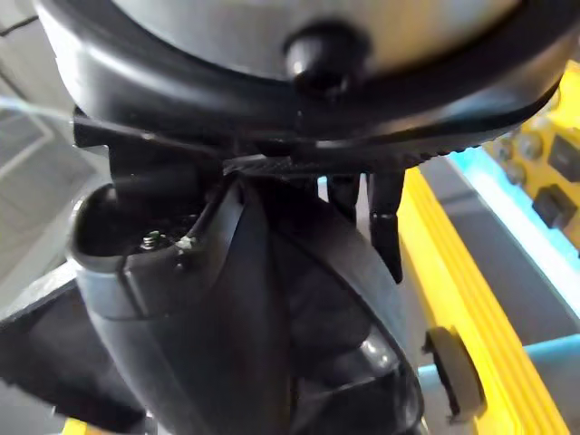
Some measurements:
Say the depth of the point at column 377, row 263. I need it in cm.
10.4
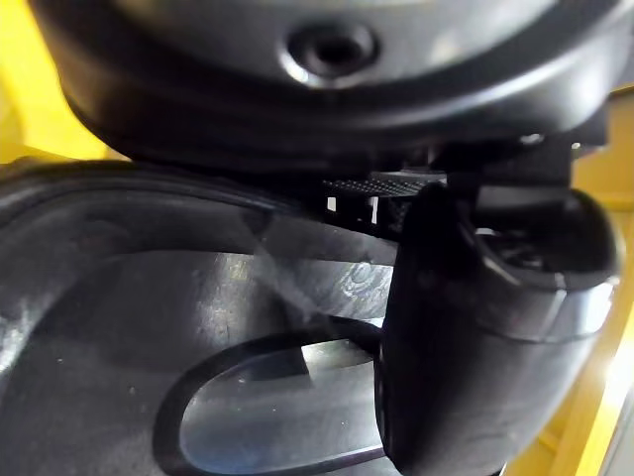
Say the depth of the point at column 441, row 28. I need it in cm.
3.8
